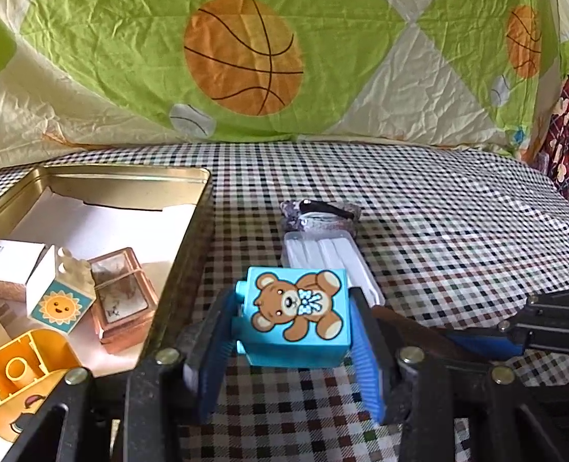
depth at pixel (479, 105) (centimetres): 46.7
farther from viewpoint pixel (262, 110) vs pixel (210, 8): pixel (262, 110)
pixel (503, 248) z distance from camera (centimetres): 27.9
direct distance pixel (479, 105)–pixel (210, 8) (centimetres): 48.6
pixel (414, 180) camera depth (centimetres): 39.3
pixel (114, 351) vs pixel (217, 292) closest: pixel (114, 351)
3D distance between pixel (503, 248) and pixel (114, 351) (centimetres): 36.1
